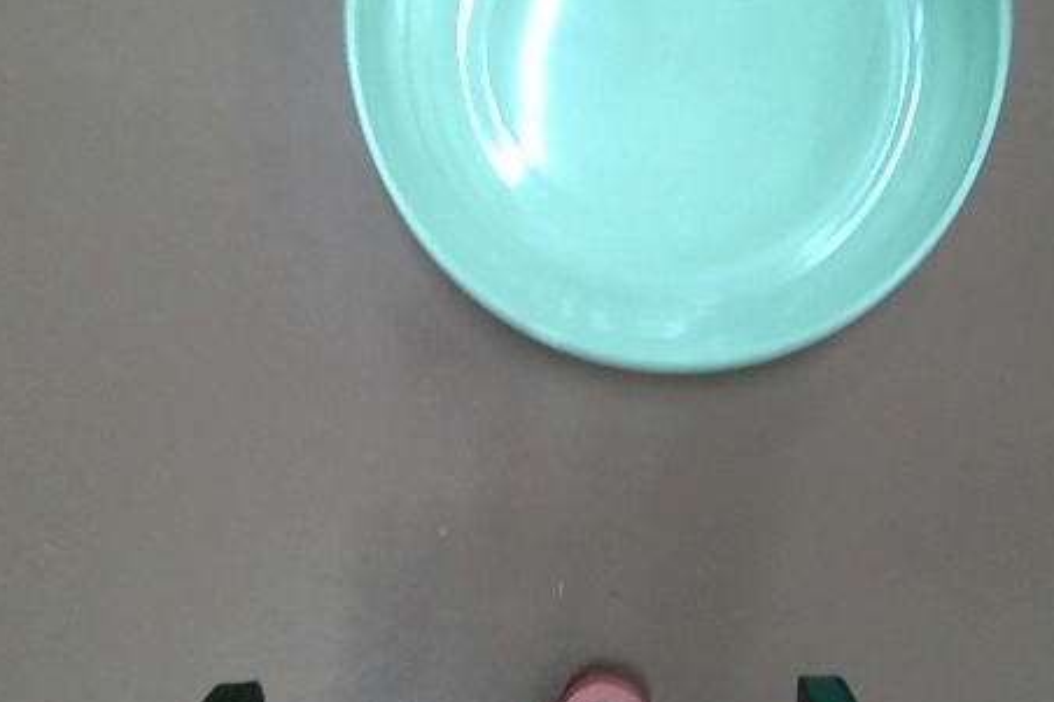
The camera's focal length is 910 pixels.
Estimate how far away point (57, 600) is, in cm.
30.4
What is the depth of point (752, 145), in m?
0.292
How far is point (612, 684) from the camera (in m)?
0.310
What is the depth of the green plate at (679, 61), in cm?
27.3
